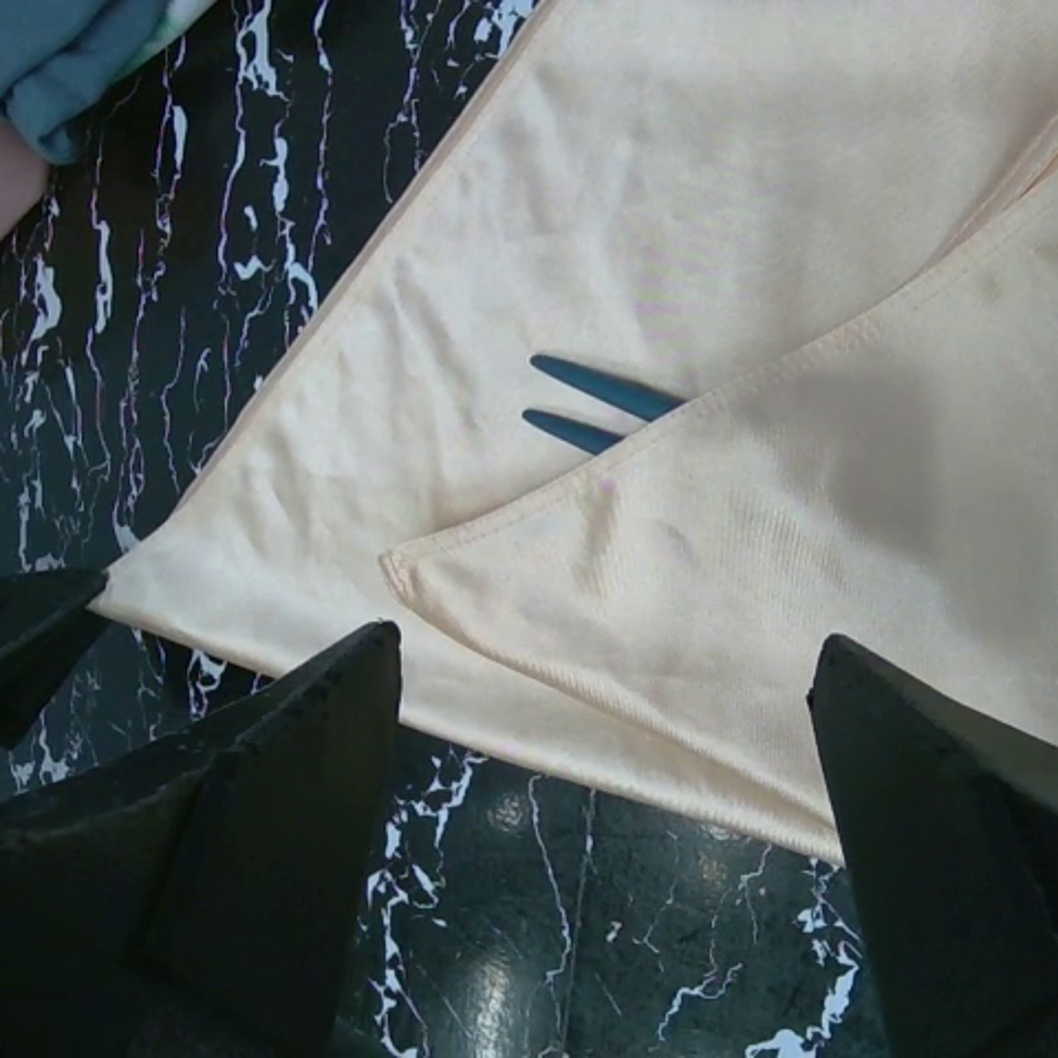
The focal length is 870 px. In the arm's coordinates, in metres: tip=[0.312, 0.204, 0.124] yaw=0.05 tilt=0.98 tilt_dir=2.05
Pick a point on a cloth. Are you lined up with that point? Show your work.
Cloth: pixel (981, 369)
Spot straight below the gripper: (804, 602)
Error right in the picture ~ 0.046 m
Error up in the picture ~ 0.060 m
Picture right, in the arm's axes = (cos(yaw), sin(yaw)) = (cos(0.05), sin(0.05)) = (0.999, 0.050)
Picture up, in the arm's axes = (-sin(yaw), cos(yaw)) = (-0.050, 0.999)
Move = error right * picture right + error up * picture up = 0.046 * (0.999, 0.050) + 0.060 * (-0.050, 0.999) = (0.043, 0.062) m
Target = tip + move = (0.312, 0.204) + (0.043, 0.062) = (0.355, 0.266) m
Distance to move = sqrt(0.043**2 + 0.062**2) = 0.075 m
Lined up (within 0.02 m)? 0.075 >= 0.02, so no
